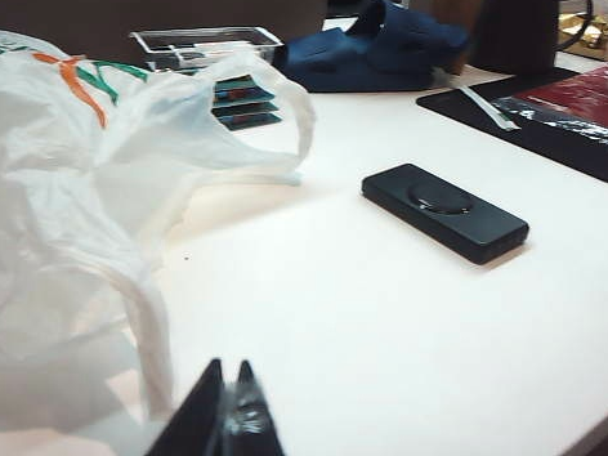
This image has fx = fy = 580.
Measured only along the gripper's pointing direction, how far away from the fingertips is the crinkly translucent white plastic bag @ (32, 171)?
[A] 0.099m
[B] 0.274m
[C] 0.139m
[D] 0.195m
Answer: D
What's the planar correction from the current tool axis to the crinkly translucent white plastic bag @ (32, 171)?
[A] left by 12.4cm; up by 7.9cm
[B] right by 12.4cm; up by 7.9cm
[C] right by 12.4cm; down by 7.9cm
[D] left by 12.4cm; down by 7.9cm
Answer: D
